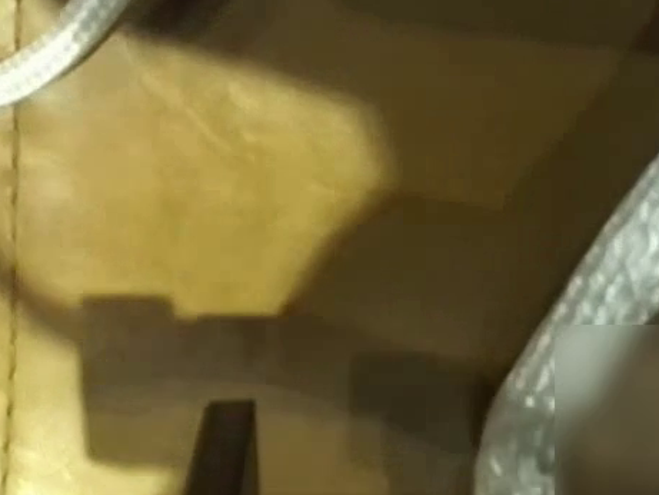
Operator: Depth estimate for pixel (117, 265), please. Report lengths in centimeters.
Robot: Around 16.2 cm.
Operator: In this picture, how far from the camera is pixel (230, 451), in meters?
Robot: Roughly 0.136 m from the viewpoint.
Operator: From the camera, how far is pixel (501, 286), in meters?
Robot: I'd say 0.160 m.
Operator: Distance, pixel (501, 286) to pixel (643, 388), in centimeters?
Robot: 2.8 cm
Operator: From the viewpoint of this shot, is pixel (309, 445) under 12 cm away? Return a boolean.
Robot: False
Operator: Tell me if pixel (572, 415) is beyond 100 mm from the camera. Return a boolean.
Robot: True
